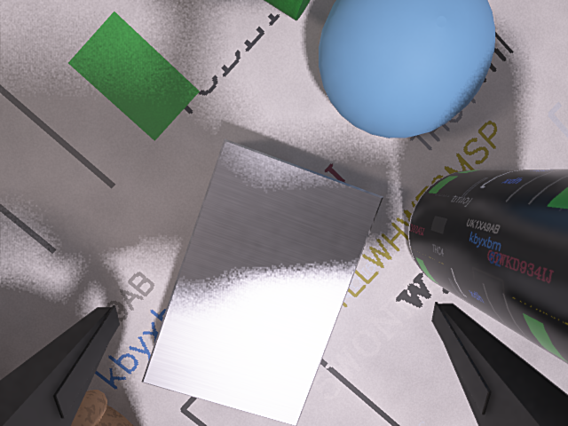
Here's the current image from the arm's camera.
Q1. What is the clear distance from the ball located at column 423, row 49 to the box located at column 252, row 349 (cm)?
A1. 2 cm.

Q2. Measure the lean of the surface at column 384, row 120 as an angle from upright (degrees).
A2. 26°.

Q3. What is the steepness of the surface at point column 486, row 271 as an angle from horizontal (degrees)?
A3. 90°.

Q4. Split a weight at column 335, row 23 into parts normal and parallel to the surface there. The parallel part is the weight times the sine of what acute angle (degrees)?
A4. 66°.

